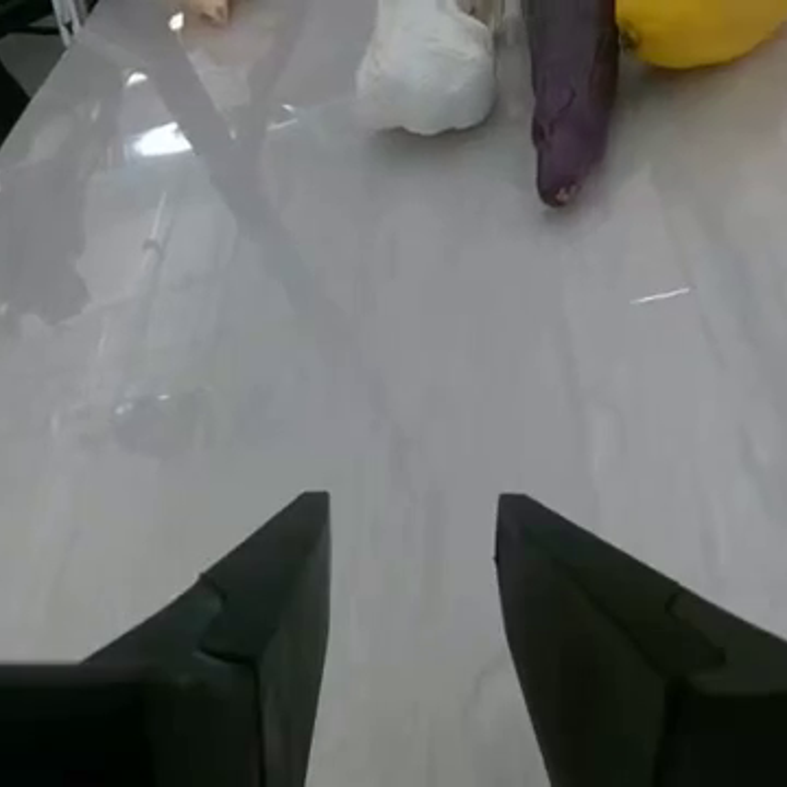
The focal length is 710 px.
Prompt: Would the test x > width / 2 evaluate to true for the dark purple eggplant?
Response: yes

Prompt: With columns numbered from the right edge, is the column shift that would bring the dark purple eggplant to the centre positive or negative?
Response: positive

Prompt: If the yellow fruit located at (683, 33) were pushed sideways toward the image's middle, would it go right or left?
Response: left

